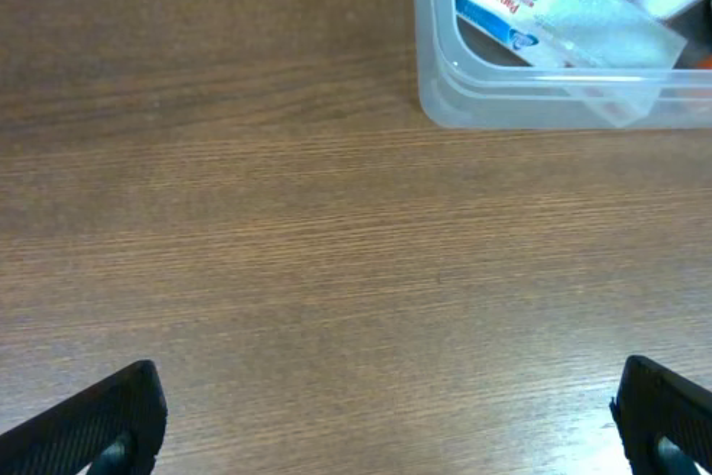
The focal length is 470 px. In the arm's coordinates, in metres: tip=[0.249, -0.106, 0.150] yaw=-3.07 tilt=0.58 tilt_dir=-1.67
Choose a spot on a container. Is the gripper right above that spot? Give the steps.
Container: pixel (485, 91)
Spot straight below the gripper: (360, 312)
Gap right in the image ≈ 0.045 m
Gap up in the image ≈ 0.095 m
Image right, in the arm's axes = (cos(yaw), sin(yaw)) = (cos(-3.07), sin(-3.07)) = (-0.997, -0.072)
Image up, in the arm's axes = (-sin(yaw), cos(yaw)) = (0.072, -0.997)
Move = gap right · image right + gap up · image up = 0.045 · (-0.997, -0.072) + 0.095 · (0.072, -0.997) = (-0.038, -0.098) m
New position = tip + move = (0.249, -0.106) + (-0.038, -0.098) = (0.211, -0.204) m
Length of the move = √((-0.038)² + (-0.098)²) = 0.105 m
Lined up (within 0.02 m)? 0.105 ≥ 0.02, so no
